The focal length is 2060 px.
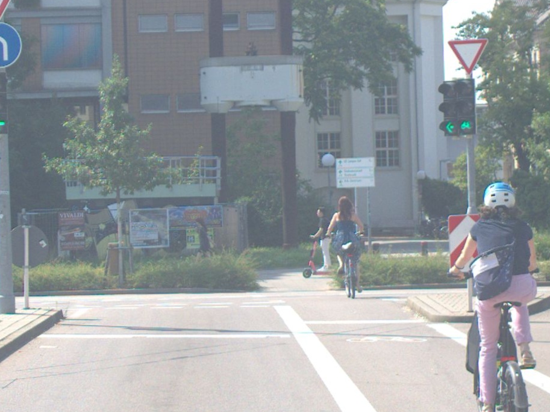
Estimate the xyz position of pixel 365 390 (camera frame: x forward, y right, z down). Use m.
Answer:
(17.03, 0.75, 1.51)

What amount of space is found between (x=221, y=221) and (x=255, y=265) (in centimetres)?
1046

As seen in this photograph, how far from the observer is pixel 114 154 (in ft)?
182

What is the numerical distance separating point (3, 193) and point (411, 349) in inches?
2047

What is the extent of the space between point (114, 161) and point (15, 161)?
12.6 meters

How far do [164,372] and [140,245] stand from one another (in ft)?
119

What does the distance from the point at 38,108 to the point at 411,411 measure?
60.6 meters

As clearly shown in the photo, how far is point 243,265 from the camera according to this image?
177 feet

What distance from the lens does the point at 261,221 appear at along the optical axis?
65.7m

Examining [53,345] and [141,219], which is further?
[141,219]

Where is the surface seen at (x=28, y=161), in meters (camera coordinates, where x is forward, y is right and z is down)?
(67.63, -8.11, -1.46)

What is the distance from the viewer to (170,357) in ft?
67.3

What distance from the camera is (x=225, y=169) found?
250 ft

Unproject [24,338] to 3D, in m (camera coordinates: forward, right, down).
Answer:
(21.55, -2.63, 1.38)

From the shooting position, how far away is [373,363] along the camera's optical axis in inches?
781

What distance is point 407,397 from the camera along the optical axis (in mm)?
16470

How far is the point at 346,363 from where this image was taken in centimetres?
1978

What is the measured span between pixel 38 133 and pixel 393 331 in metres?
49.7

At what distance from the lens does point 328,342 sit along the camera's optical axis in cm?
2238
